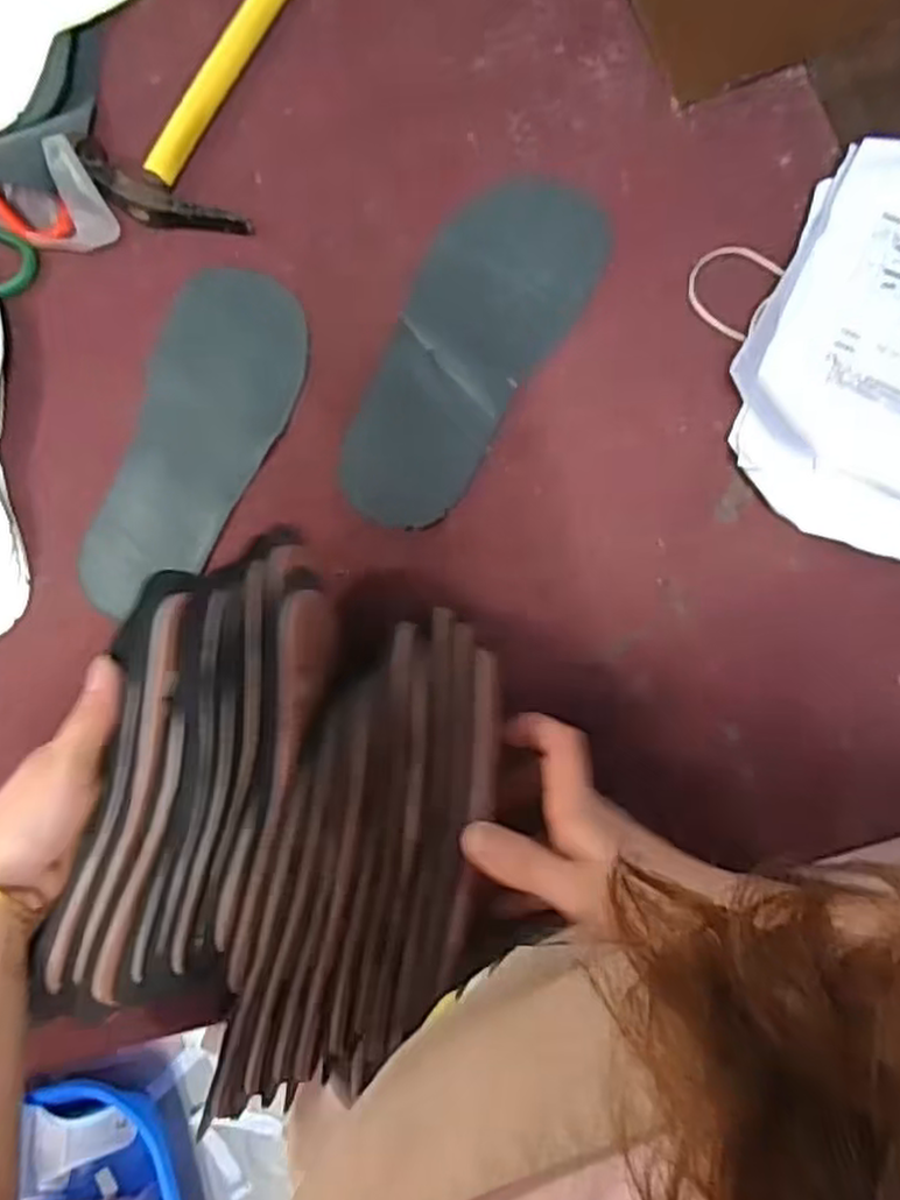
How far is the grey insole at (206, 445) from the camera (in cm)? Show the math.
Edge pixels: (246, 270), (122, 620)
Actual span ≈ 24.2 cm
Apparent span = sqrt((246 - 122)^2 + (620 - 270)^2) = 371 px
Focal length ≈ 780 px
Depth = focal length * actual span / apparent span = 780 * 24.2 / 371 = 50.9 cm
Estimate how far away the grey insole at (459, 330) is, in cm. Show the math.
Edge pixels: (569, 185), (355, 509)
Actual span ≈ 24.6 cm
Apparent span = sqrt((569 - 355)^2 + (509 - 185)^2) = 388 px
Depth = focal length * actual span / apparent span = 780 * 24.6 / 388 = 49.5 cm
